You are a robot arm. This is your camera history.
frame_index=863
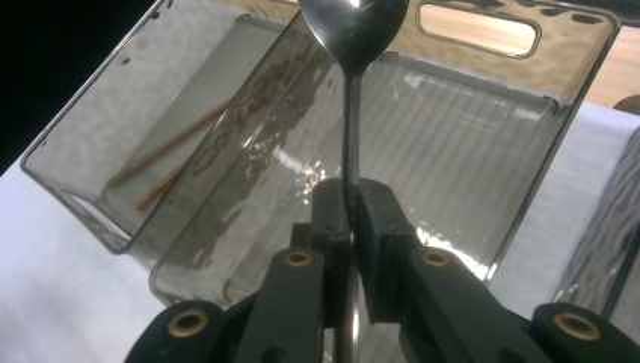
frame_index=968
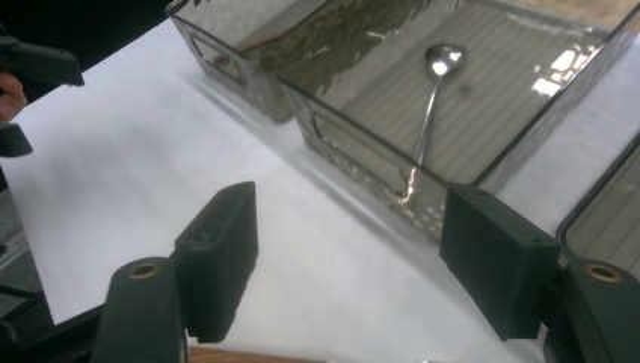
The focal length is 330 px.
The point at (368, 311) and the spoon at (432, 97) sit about 19cm from each other.
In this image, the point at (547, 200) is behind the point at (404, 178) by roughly 4cm.
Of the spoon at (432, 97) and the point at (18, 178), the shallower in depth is the spoon at (432, 97).
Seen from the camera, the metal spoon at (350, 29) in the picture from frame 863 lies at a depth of 8cm.
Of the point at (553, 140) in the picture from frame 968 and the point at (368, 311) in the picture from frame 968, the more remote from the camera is the point at (553, 140) in the picture from frame 968.
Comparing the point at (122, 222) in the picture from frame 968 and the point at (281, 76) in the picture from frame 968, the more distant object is the point at (122, 222) in the picture from frame 968.
